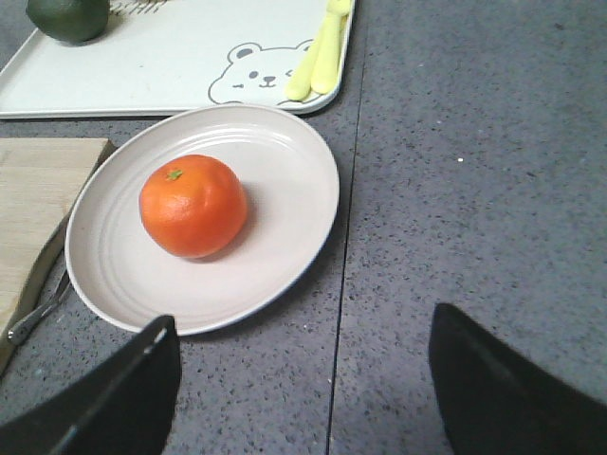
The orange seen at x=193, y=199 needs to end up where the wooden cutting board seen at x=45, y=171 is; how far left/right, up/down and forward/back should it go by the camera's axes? Left: 151 mm, up: 28 mm, forward: 109 mm.
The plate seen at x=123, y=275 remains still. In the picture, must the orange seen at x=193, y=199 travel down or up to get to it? Down.
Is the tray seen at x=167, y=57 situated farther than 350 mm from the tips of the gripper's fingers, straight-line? Yes.
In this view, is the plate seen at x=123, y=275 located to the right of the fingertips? No.
